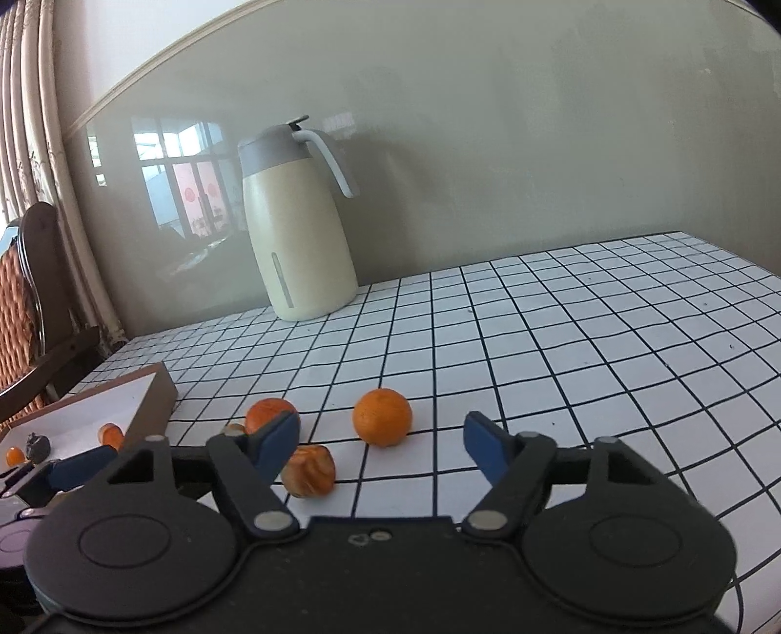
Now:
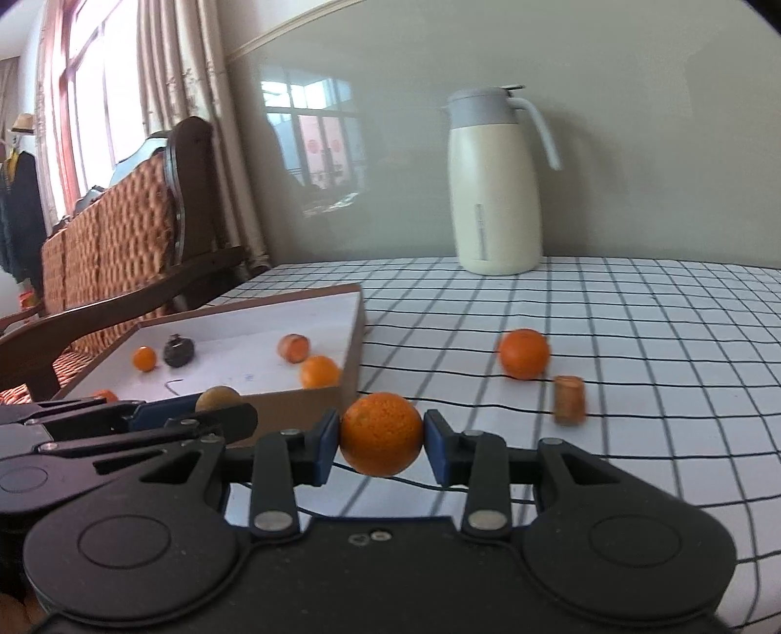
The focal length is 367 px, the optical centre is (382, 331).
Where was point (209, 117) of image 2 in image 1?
[53, 200]
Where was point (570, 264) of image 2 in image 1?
[390, 289]
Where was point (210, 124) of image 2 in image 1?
[55, 206]
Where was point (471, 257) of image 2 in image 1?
[281, 306]
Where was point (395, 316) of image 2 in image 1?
[202, 386]
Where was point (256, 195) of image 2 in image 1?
[103, 272]
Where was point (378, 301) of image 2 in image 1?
[194, 370]
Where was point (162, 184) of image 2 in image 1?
[20, 276]
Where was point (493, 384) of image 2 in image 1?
hidden
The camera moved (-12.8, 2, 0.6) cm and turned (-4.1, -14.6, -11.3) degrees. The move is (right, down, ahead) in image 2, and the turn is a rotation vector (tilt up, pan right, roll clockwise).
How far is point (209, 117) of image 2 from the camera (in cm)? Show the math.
Match in image 1: (53, 200)
Lens distortion: too large to triangulate
Estimated depth ~ 68.1 cm
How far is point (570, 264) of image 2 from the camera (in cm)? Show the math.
Match in image 1: (390, 289)
Lens distortion: too large to triangulate
Estimated depth ~ 50.4 cm
